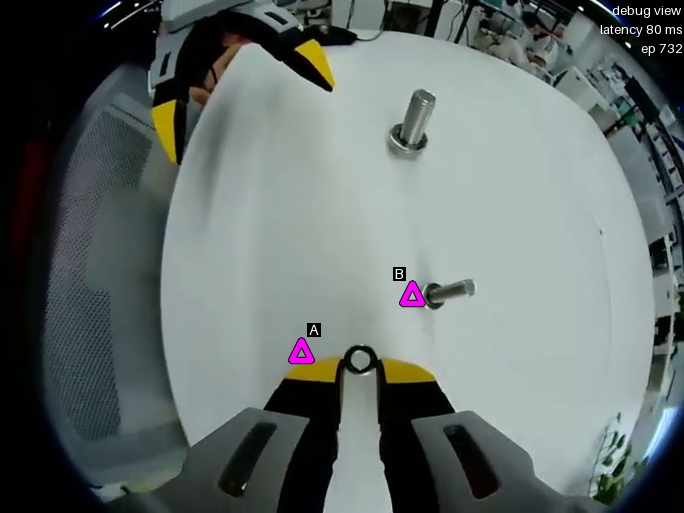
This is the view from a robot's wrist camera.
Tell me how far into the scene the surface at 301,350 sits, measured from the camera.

15.0 centimetres.

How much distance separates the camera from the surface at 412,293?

16.1 centimetres.

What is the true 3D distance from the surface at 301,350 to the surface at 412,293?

9.0 centimetres.

